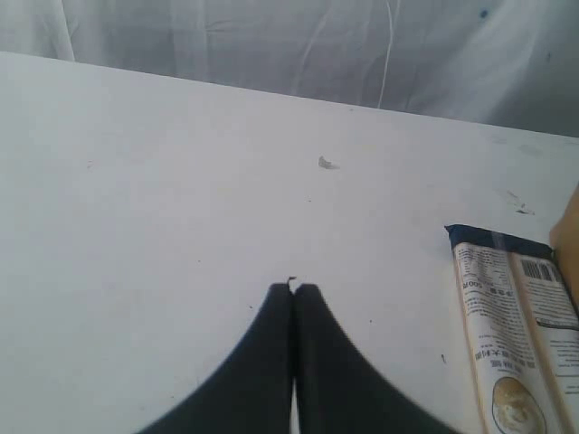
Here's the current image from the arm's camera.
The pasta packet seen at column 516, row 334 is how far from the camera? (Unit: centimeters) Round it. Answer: 32 centimeters
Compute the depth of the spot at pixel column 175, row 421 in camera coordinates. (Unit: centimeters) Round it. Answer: 6 centimeters
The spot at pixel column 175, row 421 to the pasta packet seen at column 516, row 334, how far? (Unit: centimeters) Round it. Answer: 32 centimeters
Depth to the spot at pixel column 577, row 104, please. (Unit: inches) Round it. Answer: 30 inches
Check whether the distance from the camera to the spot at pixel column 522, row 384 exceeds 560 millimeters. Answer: No
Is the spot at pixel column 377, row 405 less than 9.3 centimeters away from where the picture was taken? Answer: Yes
